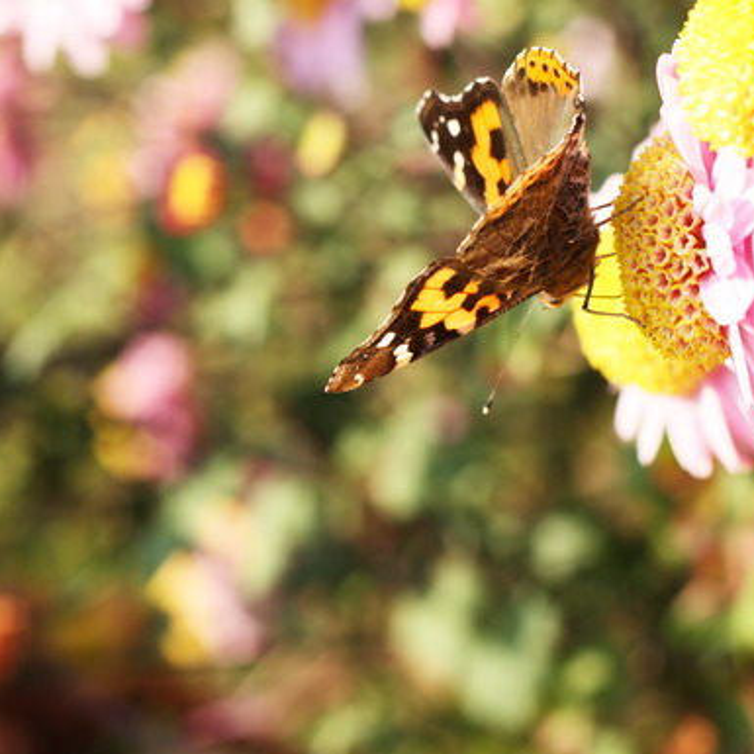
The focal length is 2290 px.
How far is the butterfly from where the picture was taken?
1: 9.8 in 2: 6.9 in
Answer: 1
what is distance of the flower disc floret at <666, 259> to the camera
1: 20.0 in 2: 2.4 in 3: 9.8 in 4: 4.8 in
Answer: 3
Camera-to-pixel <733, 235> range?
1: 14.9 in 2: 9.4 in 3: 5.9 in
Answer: 2
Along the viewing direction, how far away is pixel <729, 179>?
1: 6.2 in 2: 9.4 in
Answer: 2
